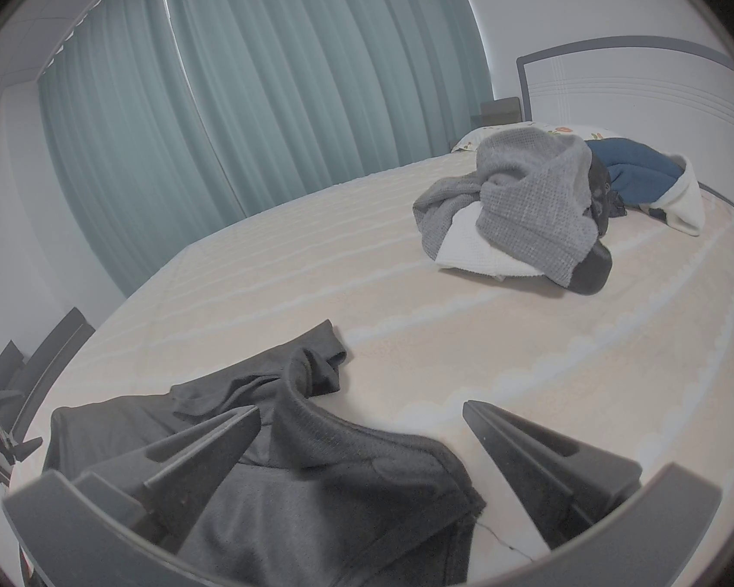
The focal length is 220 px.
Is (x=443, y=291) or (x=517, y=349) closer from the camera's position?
(x=517, y=349)

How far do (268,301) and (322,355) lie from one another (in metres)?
0.141

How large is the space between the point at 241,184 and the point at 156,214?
72.7cm

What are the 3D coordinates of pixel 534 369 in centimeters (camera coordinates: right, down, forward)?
(10.0, 4.4, 11.2)

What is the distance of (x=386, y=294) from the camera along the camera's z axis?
20.6 centimetres

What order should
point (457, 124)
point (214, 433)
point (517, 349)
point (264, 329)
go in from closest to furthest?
point (214, 433), point (517, 349), point (264, 329), point (457, 124)

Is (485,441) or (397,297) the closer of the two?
(485,441)

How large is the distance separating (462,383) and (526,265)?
0.099 metres

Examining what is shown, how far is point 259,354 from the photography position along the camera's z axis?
0.571ft

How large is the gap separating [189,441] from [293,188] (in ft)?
4.555

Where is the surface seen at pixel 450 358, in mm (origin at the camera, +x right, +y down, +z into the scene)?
(54, 41, 136)

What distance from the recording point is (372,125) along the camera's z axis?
41.71 inches

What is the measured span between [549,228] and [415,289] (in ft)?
0.386

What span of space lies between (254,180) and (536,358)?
1.471 meters

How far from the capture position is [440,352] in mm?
142

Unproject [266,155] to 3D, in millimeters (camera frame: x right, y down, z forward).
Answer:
(-565, -790, 1079)

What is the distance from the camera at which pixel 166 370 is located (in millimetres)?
196

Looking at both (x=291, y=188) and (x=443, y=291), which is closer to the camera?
(x=443, y=291)

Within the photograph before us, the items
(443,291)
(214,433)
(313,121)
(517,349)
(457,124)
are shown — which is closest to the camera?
(214,433)

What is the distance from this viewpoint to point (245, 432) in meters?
0.074

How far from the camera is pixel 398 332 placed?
6.51 inches

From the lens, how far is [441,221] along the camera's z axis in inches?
9.21

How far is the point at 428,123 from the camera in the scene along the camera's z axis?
1.109 metres
